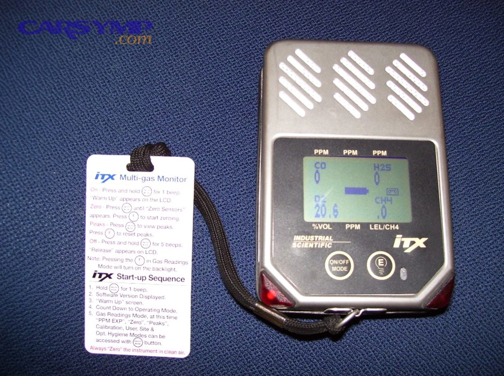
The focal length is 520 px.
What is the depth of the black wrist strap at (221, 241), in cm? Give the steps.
Edges: (130, 154), (315, 335)
True size ~ 12.2 cm
Size in the image = sqrt((315 - 130)**2 + (335 - 154)**2) = 259 px
Distance from the camera = focal length * true size / size in the image = 520 * 12.2 / 259 = 24.5 cm
